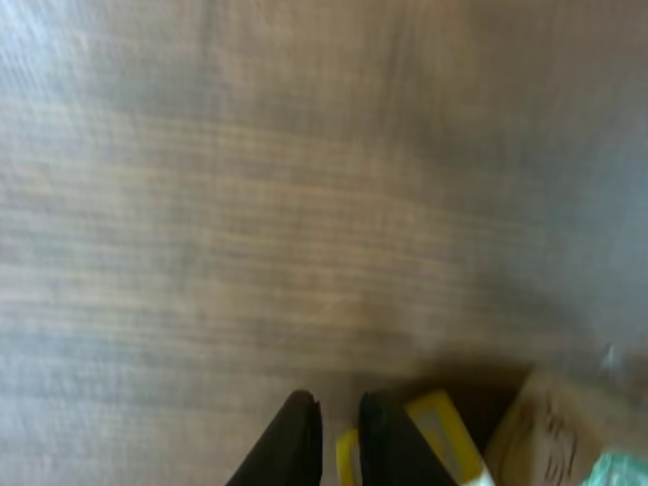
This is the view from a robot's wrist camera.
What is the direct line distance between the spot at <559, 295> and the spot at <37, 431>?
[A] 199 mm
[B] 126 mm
[B] 126 mm
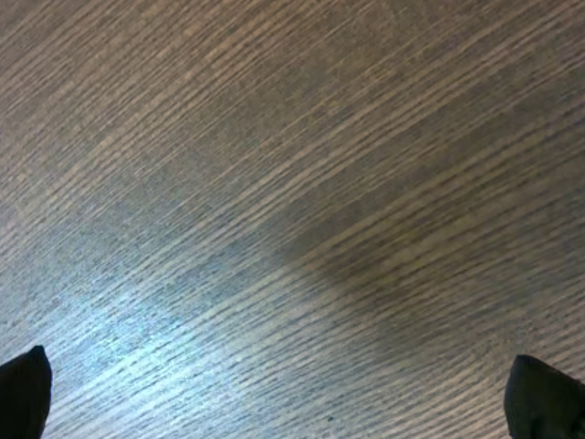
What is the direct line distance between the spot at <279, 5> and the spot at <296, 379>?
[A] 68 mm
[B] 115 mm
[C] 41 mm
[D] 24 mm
[B] 115 mm
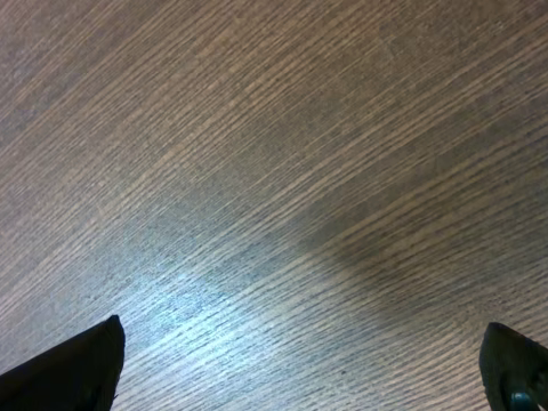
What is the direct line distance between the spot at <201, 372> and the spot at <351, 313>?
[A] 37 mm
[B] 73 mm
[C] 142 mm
[B] 73 mm
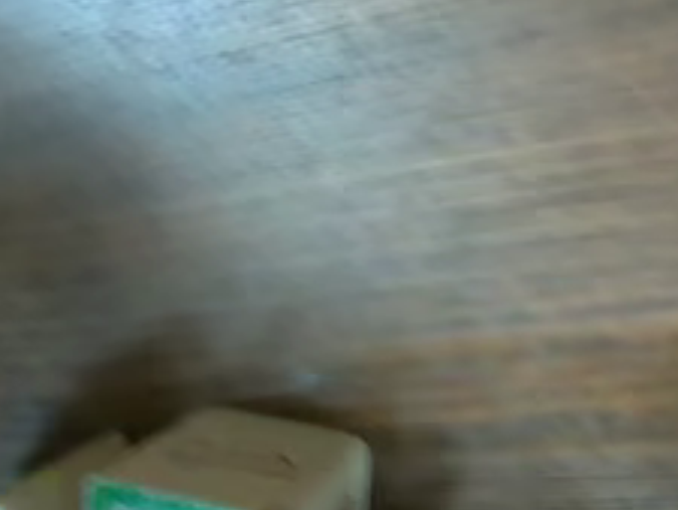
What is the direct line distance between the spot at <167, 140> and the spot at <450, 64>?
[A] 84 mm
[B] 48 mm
[B] 48 mm
